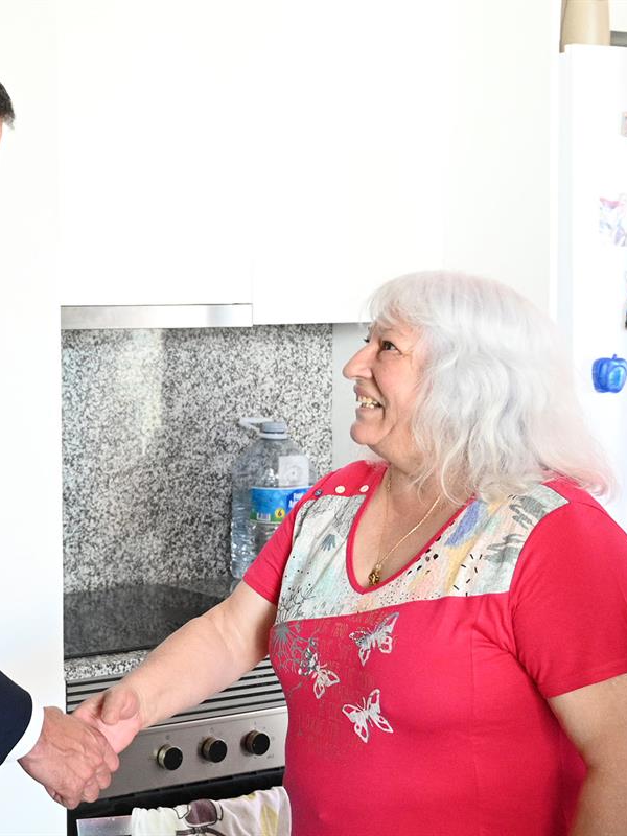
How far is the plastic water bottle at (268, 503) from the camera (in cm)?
306.1
